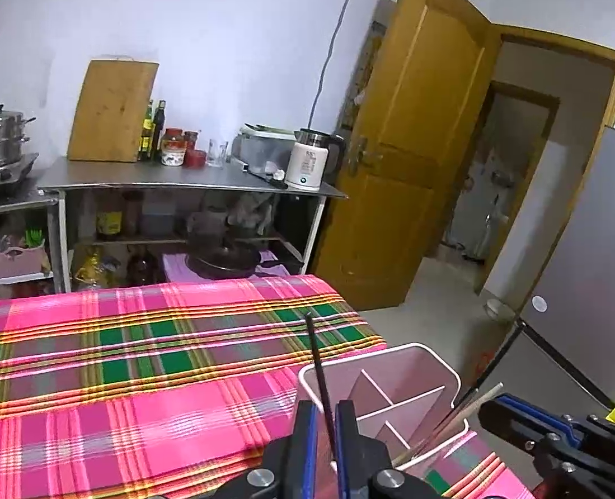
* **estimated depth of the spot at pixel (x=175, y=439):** 0.3 meters
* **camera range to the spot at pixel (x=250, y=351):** 0.5 meters
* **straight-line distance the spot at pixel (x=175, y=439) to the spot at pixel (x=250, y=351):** 0.2 meters
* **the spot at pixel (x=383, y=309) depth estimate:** 2.2 meters
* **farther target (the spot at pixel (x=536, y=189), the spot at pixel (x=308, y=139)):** The spot at pixel (x=536, y=189)
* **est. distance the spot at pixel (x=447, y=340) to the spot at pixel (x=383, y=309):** 0.5 meters
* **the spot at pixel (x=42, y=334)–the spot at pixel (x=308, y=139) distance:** 1.2 meters
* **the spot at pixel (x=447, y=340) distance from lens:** 2.0 meters
